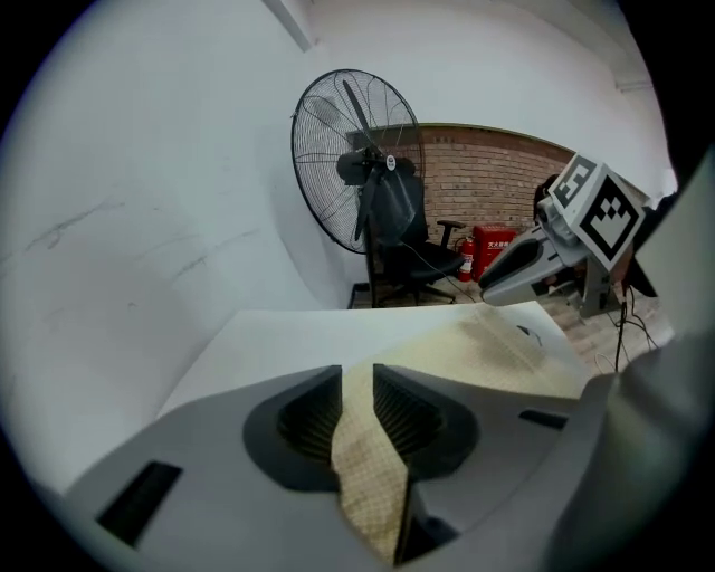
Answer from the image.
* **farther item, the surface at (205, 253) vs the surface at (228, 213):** the surface at (228, 213)
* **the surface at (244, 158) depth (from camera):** 34 cm
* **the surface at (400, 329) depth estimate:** 23 cm
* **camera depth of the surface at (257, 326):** 28 cm
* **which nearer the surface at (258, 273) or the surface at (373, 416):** the surface at (373, 416)
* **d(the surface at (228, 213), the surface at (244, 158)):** 19 cm
